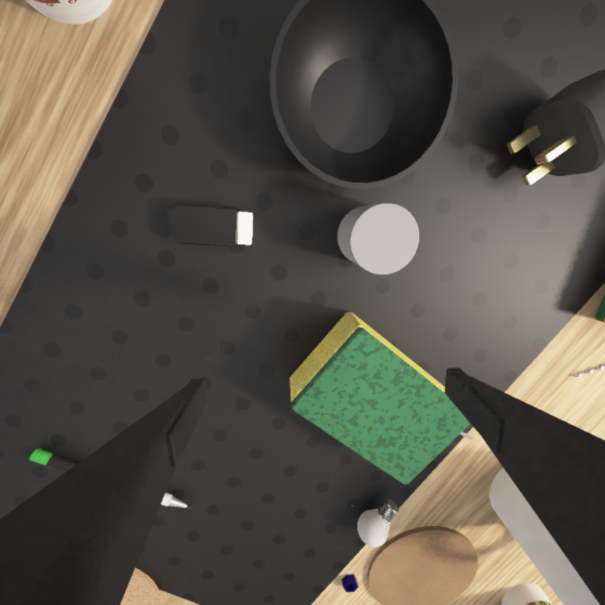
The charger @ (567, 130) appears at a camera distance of 16.8 centimetres.
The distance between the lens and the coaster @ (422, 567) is 29.1 centimetres.
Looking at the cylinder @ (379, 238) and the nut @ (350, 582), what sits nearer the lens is the cylinder.
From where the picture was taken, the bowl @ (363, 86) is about 17.9 centimetres away.
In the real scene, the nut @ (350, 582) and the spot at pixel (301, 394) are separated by 22.3 centimetres, point to point.
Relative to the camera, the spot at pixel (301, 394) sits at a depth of 19.2 centimetres.
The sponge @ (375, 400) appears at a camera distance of 19.7 centimetres.
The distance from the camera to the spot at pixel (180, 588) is 27.7 centimetres.
